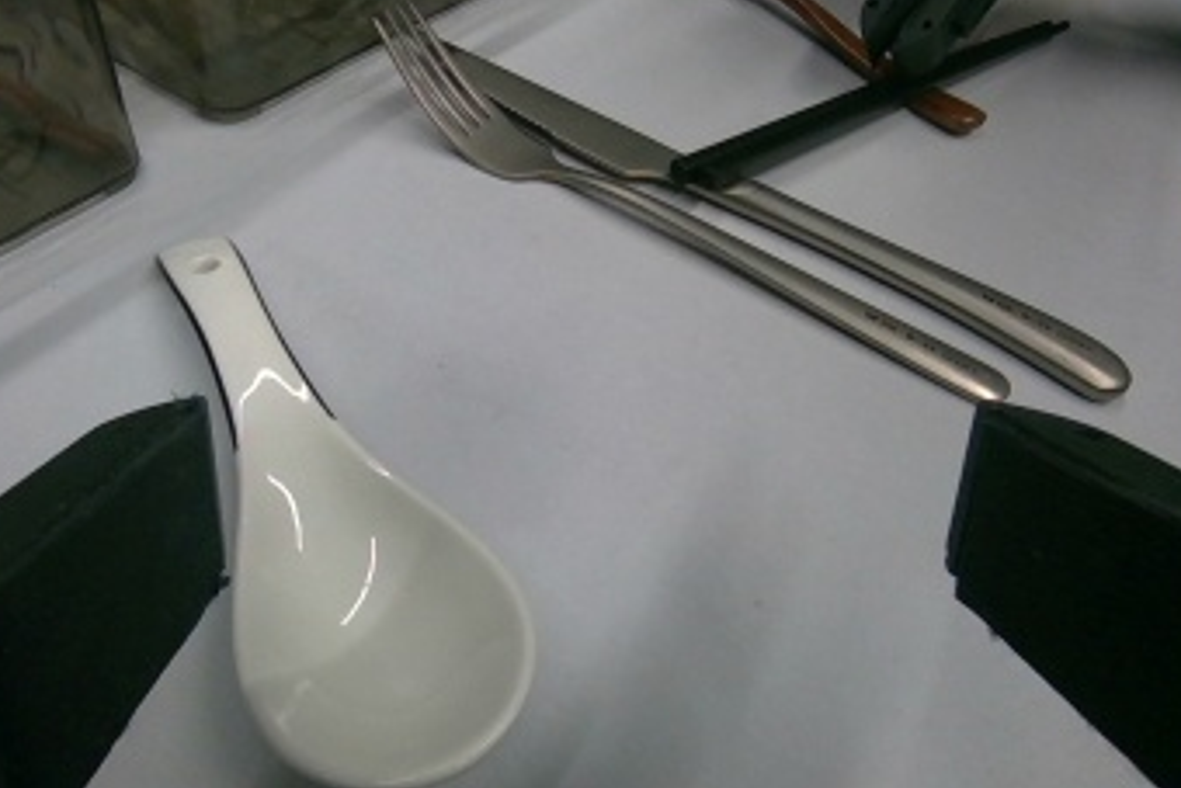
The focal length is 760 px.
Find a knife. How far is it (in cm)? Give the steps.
Pixel: (633, 157)
Opposite edges: (462, 69), (1127, 384)
Size in the image = √((1127 - 462)² + (384 - 69)²) = 736 px
Actual size ≈ 20.2 cm
Distance from the camera = focal length · actual size / size in the image = 760 · 20.2 / 736 = 20.9 cm
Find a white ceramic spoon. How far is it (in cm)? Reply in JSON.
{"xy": [380, 626], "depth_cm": 12.0}
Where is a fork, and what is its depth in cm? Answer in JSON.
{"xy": [488, 140], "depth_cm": 21.9}
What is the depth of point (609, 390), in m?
0.171
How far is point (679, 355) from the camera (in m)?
0.180
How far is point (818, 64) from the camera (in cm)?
28.3
